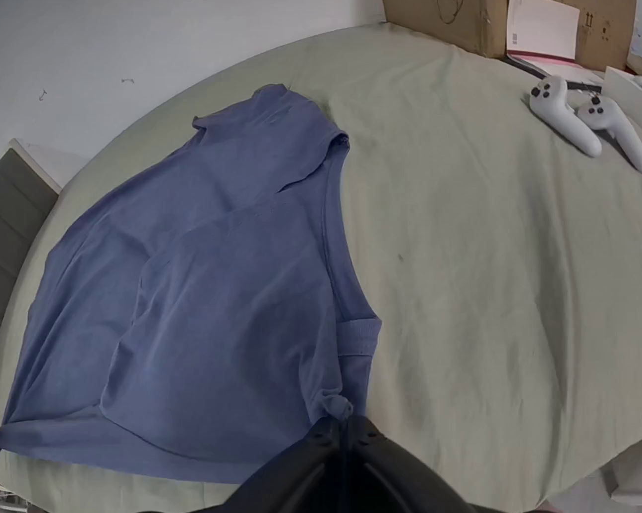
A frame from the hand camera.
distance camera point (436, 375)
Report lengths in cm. approximately 13.7 cm
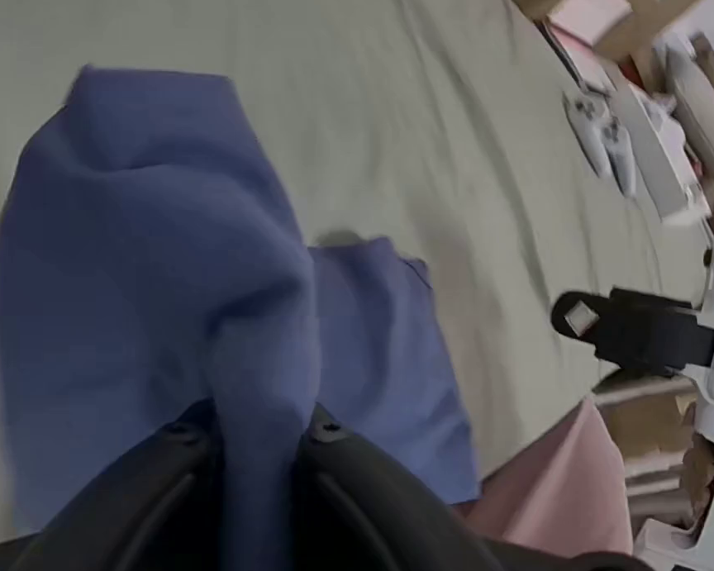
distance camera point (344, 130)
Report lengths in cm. approximately 37.3 cm
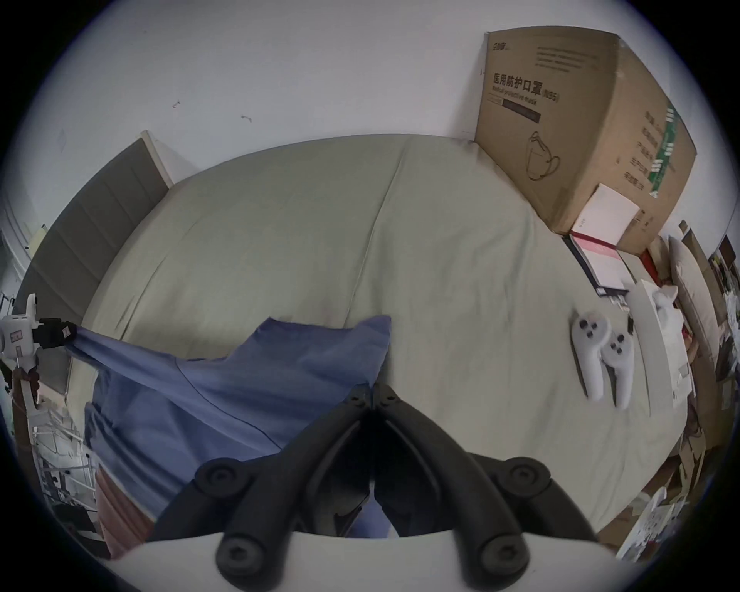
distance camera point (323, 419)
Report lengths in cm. approximately 7.4 cm
